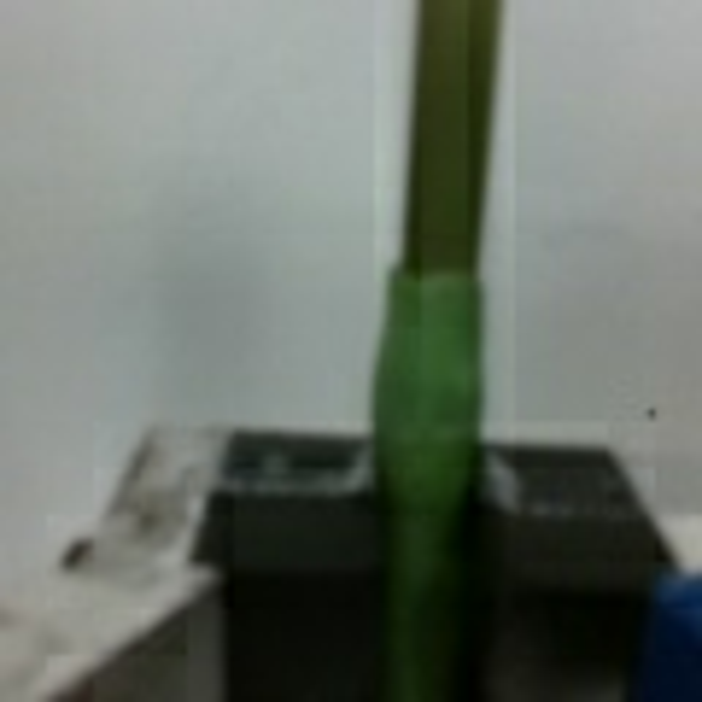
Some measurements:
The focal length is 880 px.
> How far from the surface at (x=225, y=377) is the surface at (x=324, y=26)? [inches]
4.5 in
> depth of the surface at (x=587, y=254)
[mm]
294 mm
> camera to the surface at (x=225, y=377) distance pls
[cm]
29.3 cm
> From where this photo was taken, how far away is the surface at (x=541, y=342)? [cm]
30.0 cm
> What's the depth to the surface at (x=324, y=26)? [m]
0.266 m
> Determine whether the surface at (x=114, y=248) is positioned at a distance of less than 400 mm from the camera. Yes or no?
yes
